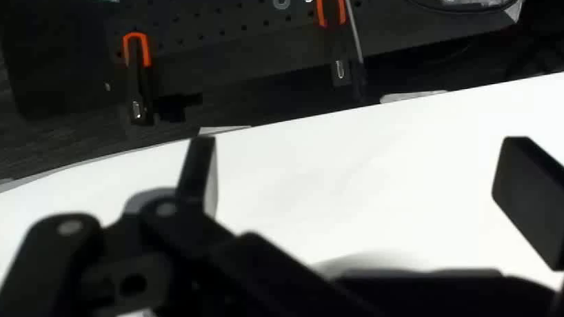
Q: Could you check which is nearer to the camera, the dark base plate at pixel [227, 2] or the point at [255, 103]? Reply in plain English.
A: That's the dark base plate at pixel [227, 2].
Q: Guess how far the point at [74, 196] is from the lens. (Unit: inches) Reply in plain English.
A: It's roughly 22.0 inches from the lens.
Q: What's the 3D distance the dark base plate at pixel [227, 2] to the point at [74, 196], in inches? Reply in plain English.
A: Straight line: 11.3 inches.
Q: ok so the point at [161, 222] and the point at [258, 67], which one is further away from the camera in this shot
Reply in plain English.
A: The point at [258, 67] is further away.
